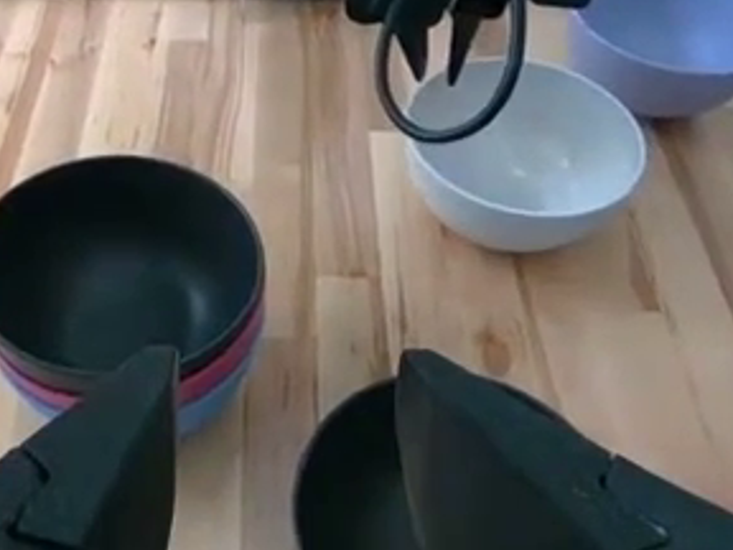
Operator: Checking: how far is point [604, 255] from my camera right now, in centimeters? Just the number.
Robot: 59.5
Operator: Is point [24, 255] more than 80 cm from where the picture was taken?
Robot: Nope.
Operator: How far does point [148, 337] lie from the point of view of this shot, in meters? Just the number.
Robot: 0.466
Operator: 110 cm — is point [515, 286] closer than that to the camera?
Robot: Yep.
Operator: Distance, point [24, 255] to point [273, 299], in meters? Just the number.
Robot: 0.166
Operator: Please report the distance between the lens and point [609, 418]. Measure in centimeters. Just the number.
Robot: 51.5
